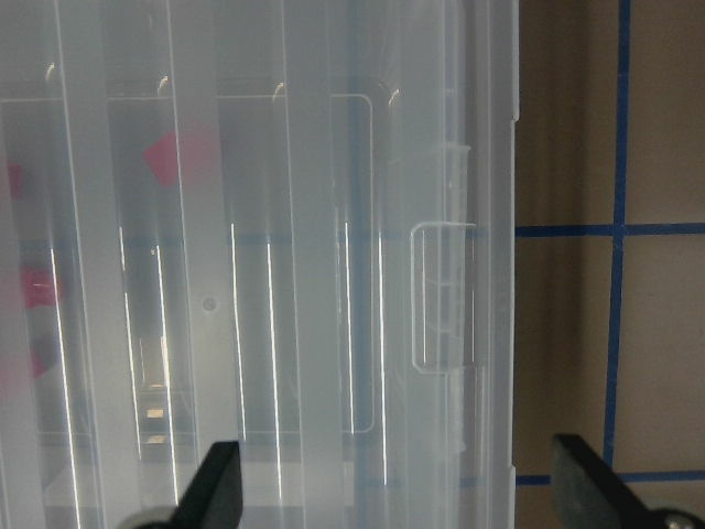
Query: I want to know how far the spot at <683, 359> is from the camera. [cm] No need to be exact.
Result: It's about 48 centimeters away.
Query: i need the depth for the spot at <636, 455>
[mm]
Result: I'd estimate 493 millimeters.
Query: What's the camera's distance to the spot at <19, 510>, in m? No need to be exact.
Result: Approximately 0.33 meters.
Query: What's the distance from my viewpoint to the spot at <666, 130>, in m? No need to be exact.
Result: It's 0.46 meters away.
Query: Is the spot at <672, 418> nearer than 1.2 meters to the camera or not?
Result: yes
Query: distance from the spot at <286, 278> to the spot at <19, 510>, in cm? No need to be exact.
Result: About 24 centimeters apart.
